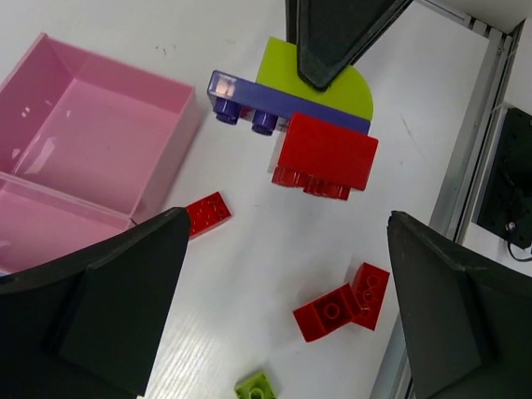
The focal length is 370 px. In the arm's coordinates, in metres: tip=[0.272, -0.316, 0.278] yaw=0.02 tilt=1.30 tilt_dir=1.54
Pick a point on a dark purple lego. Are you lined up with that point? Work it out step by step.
Dark purple lego: pixel (231, 93)
Where the gripper would land if lowered straight down: (283, 219)
Offset right in the picture ≈ -0.023 m
Offset up in the picture ≈ 0.039 m
Picture right, in the arm's axes = (cos(yaw), sin(yaw)) = (cos(0.02), sin(0.02)) = (1.000, 0.020)
Picture up, in the arm's axes = (-sin(yaw), cos(yaw)) = (-0.020, 1.000)
Move = offset right * picture right + offset up * picture up = -0.023 * (1.000, 0.020) + 0.039 * (-0.020, 1.000) = (-0.024, 0.039) m
Target = tip + move = (0.272, -0.316) + (-0.024, 0.039) = (0.248, -0.277) m
Distance to move = sqrt((-0.024)^2 + 0.039^2) = 0.046 m
Lined up (within 0.02 m)? 0.046 >= 0.02, so no
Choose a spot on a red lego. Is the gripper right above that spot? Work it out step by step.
Red lego: pixel (208, 213)
Where the gripper would land if lowered straight down: (283, 219)
Offset right in the picture ≈ -0.052 m
Offset up in the picture ≈ 0.079 m
Picture right, in the arm's axes = (cos(yaw), sin(yaw)) = (cos(0.02), sin(0.02)) = (1.000, 0.020)
Picture up, in the arm's axes = (-sin(yaw), cos(yaw)) = (-0.020, 1.000)
Move = offset right * picture right + offset up * picture up = -0.052 * (1.000, 0.020) + 0.079 * (-0.020, 1.000) = (-0.054, 0.078) m
Target = tip + move = (0.272, -0.316) + (-0.054, 0.078) = (0.218, -0.238) m
Distance to move = sqrt((-0.054)^2 + 0.078^2) = 0.095 m
Lined up (within 0.02 m)? 0.095 >= 0.02, so no
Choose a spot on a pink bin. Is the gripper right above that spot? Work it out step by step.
Pink bin: pixel (98, 130)
Where the gripper would land if lowered straight down: (283, 219)
Offset right in the picture ≈ -0.187 m
Offset up in the picture ≈ 0.173 m
Picture right, in the arm's axes = (cos(yaw), sin(yaw)) = (cos(0.02), sin(0.02)) = (1.000, 0.020)
Picture up, in the arm's axes = (-sin(yaw), cos(yaw)) = (-0.020, 1.000)
Move = offset right * picture right + offset up * picture up = -0.187 * (1.000, 0.020) + 0.173 * (-0.020, 1.000) = (-0.190, 0.169) m
Target = tip + move = (0.272, -0.316) + (-0.190, 0.169) = (0.082, -0.147) m
Distance to move = sqrt((-0.190)^2 + 0.169^2) = 0.254 m
Lined up (within 0.02 m)? 0.254 >= 0.02, so no
